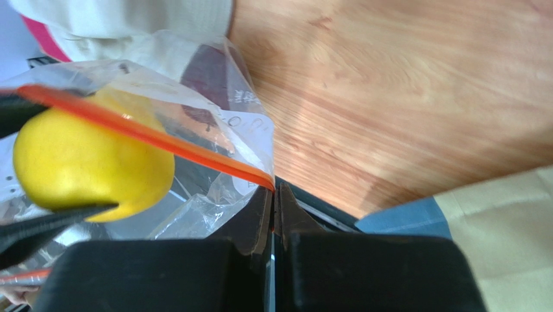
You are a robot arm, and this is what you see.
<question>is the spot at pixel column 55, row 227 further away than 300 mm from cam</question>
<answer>Nope</answer>
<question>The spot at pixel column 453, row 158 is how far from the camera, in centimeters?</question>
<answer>25.9</answer>
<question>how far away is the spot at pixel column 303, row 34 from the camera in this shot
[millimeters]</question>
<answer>280</answer>
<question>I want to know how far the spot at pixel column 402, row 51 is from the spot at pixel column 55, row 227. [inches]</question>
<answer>10.6</answer>
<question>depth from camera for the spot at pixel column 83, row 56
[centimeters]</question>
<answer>32.2</answer>
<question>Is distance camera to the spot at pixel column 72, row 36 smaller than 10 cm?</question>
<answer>Nope</answer>
